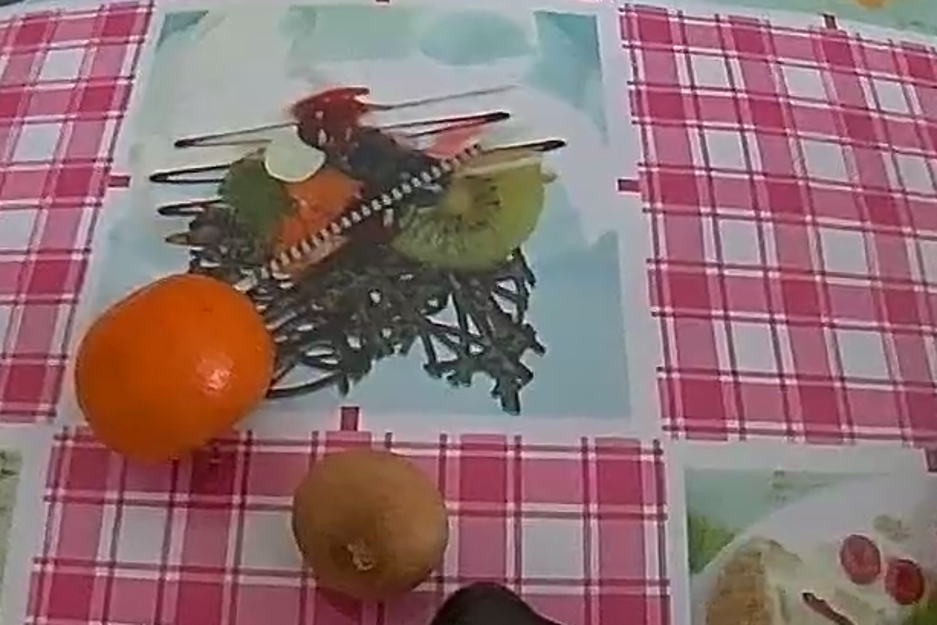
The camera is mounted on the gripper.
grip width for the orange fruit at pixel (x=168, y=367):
4 centimeters.
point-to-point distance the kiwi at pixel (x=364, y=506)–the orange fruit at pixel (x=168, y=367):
4 centimeters.
